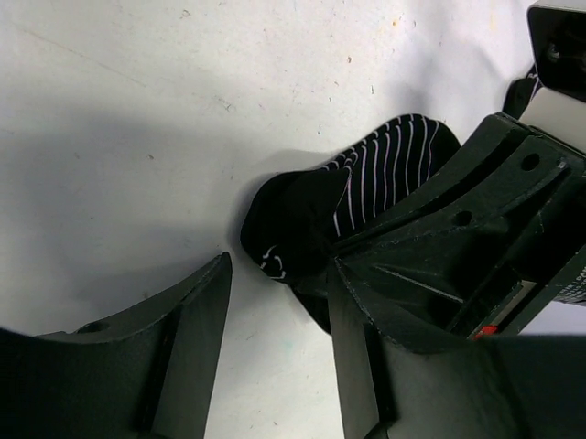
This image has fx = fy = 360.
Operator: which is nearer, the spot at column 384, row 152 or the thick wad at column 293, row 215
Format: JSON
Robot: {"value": "thick wad at column 293, row 215"}
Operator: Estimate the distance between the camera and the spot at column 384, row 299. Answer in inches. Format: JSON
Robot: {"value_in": 3.9}
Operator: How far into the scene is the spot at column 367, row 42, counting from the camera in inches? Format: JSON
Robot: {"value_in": 7.3}
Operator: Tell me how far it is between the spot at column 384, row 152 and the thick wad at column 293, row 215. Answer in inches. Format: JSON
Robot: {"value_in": 3.3}
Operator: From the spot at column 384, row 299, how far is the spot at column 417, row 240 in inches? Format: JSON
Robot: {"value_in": 2.8}
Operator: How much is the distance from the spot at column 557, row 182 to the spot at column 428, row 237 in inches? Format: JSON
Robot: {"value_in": 2.1}
